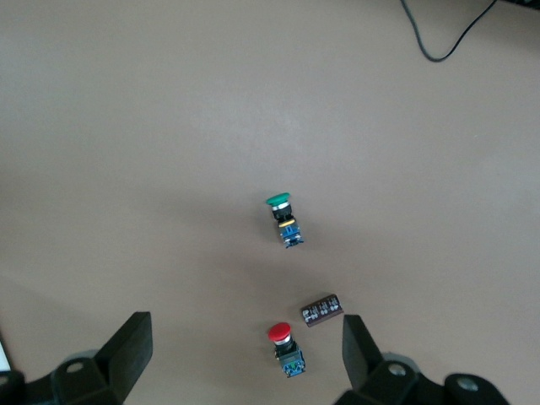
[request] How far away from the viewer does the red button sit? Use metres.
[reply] 0.514 m
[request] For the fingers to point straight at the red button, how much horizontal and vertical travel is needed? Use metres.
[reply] Right: 0.027 m and down: 0.181 m
